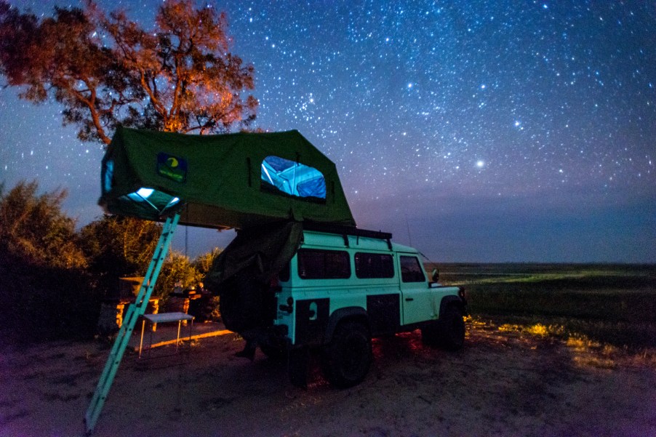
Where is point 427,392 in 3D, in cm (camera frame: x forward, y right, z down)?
(511, 154, 270)

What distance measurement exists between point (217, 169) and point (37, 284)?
769cm

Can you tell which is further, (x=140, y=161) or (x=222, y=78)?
(x=222, y=78)

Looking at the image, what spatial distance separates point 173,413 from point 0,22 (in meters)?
13.7

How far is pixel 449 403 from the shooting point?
4.73 m

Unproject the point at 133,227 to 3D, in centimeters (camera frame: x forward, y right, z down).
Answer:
(1166, -689, 33)

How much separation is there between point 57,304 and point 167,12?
10.6 m

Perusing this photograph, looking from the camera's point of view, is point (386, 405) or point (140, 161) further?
point (386, 405)

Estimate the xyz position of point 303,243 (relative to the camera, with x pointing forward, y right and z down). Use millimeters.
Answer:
(5062, -375, 380)

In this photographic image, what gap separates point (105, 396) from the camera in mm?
3846

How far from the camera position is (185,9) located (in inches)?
488

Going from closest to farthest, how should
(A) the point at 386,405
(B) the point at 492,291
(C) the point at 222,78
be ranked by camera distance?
(A) the point at 386,405 < (C) the point at 222,78 < (B) the point at 492,291

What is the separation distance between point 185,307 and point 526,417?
31.8 ft

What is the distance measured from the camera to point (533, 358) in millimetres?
7109

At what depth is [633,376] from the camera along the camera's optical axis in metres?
5.99

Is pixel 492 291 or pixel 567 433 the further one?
pixel 492 291

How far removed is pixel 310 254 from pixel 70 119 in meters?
13.1

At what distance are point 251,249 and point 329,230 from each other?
1324 mm

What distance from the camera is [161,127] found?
13297 millimetres

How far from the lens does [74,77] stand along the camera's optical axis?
11430 millimetres

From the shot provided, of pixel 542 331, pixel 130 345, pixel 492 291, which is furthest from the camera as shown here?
pixel 492 291

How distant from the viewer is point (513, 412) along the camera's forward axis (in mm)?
4465

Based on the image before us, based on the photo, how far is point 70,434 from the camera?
3.77m
